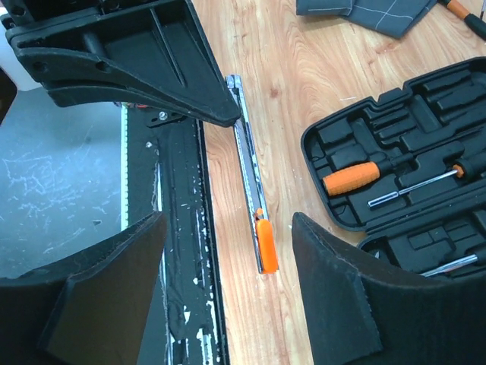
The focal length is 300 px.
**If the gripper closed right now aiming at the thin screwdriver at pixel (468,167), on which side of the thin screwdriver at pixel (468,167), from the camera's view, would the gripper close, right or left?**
left

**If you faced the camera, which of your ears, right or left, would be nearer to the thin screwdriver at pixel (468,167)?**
left

